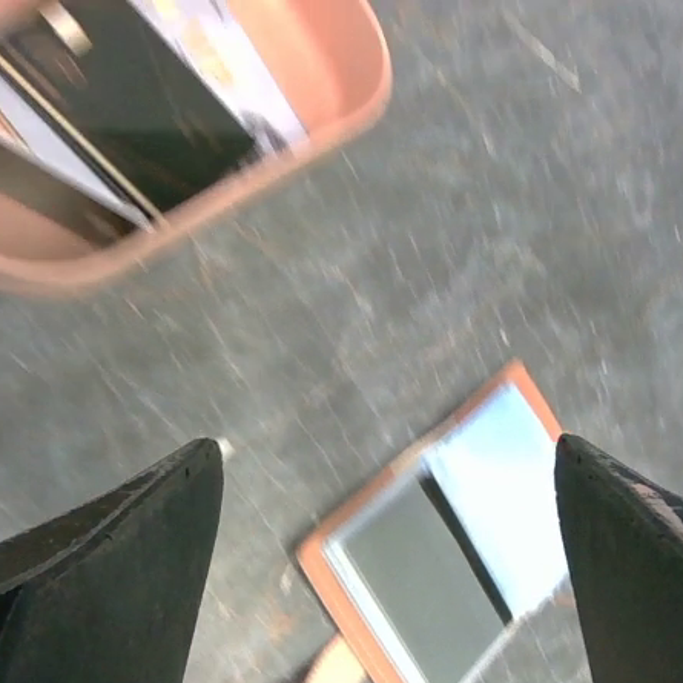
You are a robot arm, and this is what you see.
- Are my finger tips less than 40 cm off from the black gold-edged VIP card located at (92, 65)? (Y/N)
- Y.
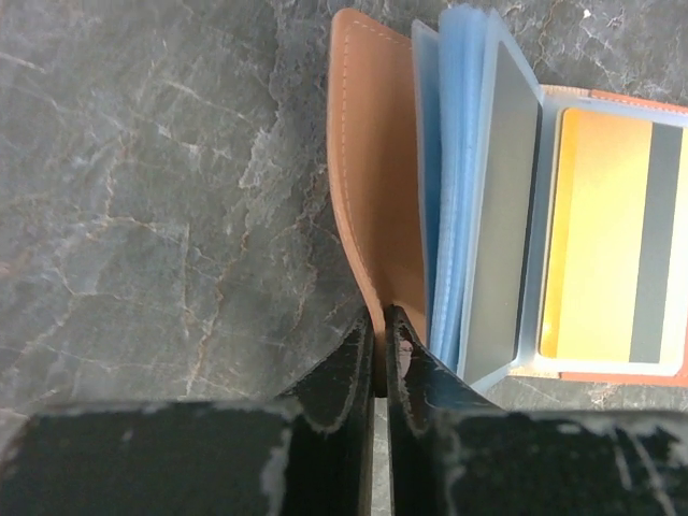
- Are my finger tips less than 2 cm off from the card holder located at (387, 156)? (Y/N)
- N.
